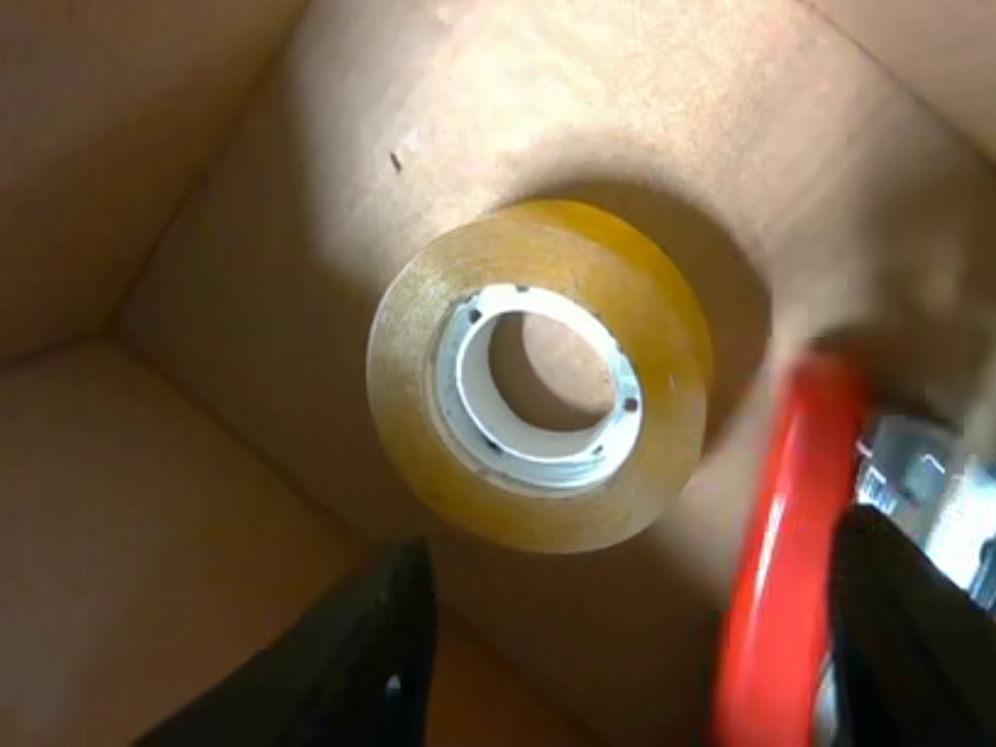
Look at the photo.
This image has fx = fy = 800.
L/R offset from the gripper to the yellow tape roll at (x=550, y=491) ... left 9 mm
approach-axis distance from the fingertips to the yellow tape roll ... 35 mm
